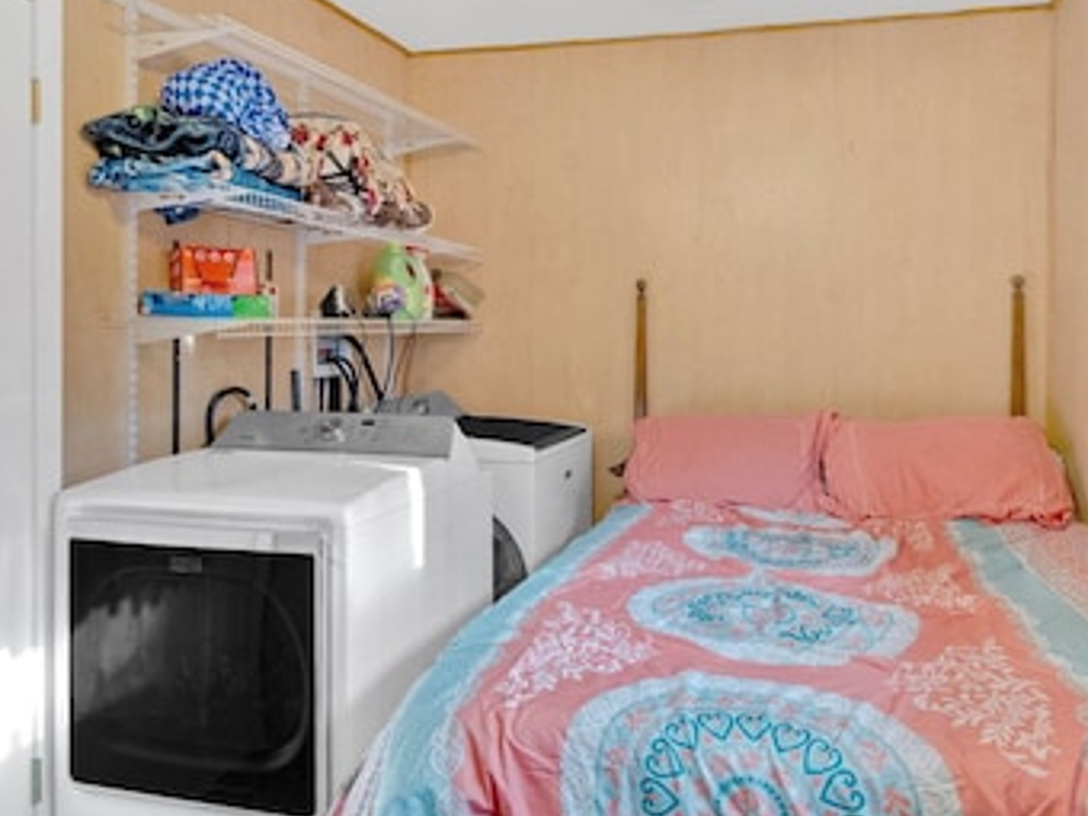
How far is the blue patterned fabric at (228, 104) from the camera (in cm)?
199.6
